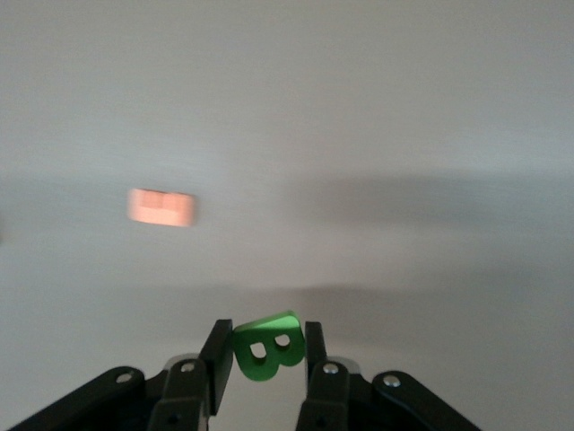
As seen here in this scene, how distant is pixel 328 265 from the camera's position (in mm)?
215

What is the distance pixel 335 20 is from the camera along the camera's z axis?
0.202 metres

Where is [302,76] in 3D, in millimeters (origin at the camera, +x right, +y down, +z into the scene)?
(8, -84, 206)

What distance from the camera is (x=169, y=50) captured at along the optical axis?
0.683 ft

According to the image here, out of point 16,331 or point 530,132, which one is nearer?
point 530,132

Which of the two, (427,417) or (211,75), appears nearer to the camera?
(427,417)

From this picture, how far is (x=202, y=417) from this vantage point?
0.088 meters

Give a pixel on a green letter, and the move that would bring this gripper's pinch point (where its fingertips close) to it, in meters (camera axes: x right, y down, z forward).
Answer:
(267,345), offset (0.000, -0.006, -0.009)

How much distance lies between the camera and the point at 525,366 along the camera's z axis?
21.5 cm

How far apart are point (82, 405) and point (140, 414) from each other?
0.056ft

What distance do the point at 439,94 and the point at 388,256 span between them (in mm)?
100

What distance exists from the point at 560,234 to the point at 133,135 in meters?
0.267

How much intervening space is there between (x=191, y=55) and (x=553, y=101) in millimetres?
214

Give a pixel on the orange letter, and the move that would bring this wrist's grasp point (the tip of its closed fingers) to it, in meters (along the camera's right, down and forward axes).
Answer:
(162, 206), offset (-0.067, -0.070, 0.046)

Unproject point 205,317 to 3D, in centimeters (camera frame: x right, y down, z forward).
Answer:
(-5.4, 6.3, 22.3)

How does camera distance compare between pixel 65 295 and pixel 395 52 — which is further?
pixel 65 295

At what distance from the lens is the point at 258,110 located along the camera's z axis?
209 mm

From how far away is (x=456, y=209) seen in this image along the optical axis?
20.8 cm

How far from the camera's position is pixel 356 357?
22.0 centimetres
